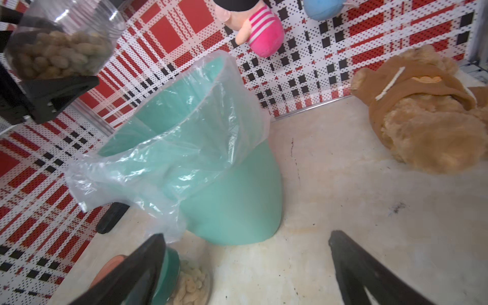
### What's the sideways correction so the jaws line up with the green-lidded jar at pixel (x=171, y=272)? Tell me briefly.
Looks like 4.3 inches left.

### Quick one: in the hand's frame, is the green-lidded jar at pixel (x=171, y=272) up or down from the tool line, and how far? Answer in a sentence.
It's 6.7 inches down.

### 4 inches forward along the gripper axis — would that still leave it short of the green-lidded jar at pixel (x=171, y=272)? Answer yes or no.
No

